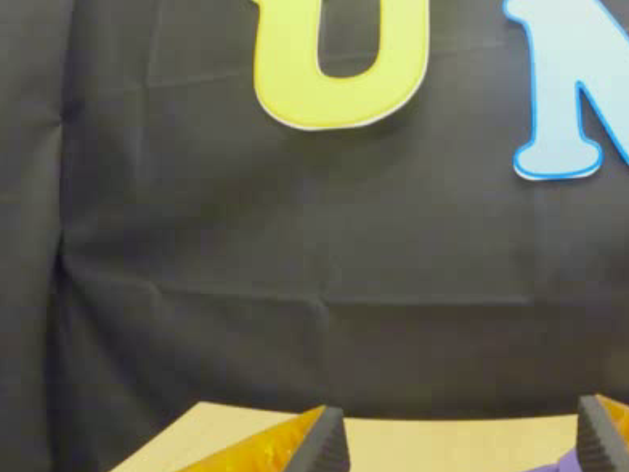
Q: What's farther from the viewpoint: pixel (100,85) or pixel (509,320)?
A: pixel (100,85)
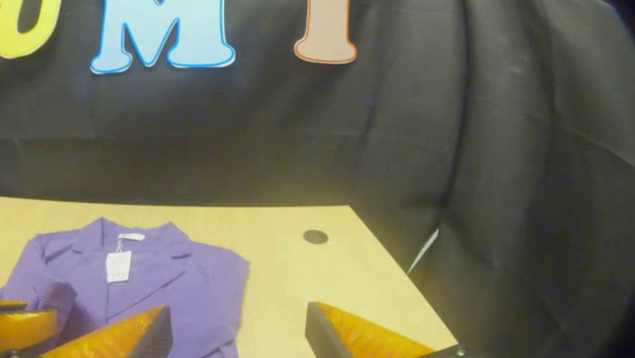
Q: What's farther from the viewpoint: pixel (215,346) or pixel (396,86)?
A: pixel (396,86)
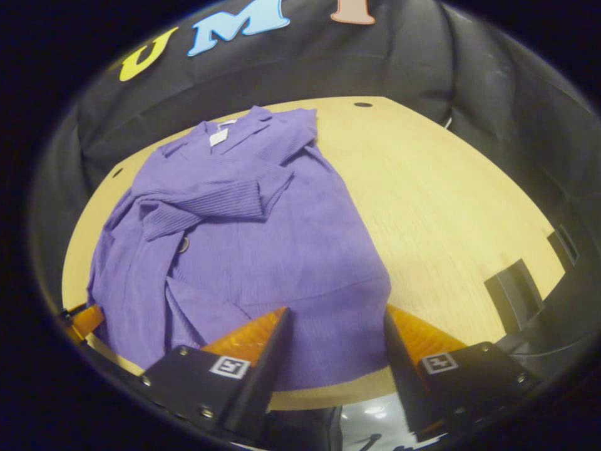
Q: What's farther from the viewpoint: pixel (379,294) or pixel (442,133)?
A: pixel (442,133)
